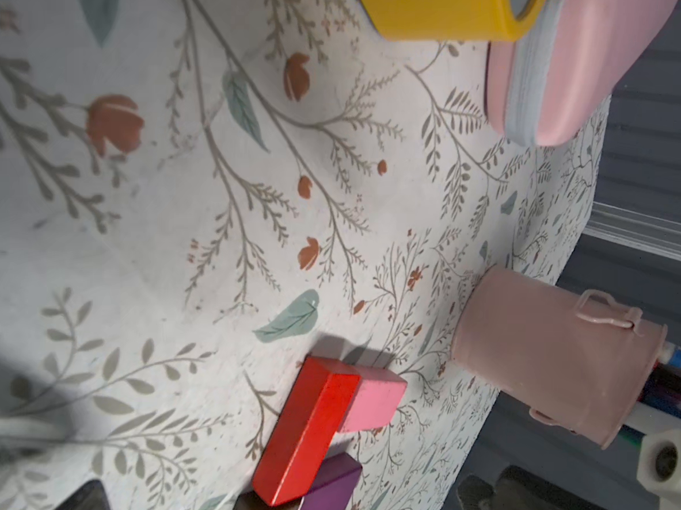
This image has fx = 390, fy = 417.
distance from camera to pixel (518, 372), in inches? 11.5 in
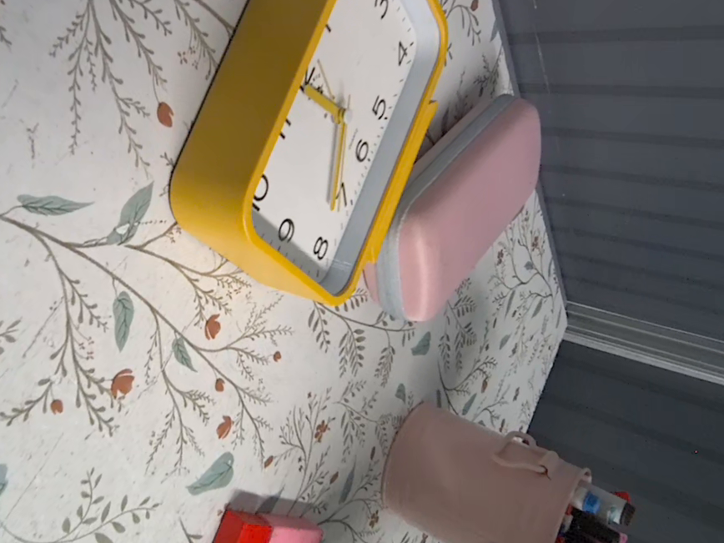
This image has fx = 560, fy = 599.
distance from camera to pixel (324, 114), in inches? 9.7 in
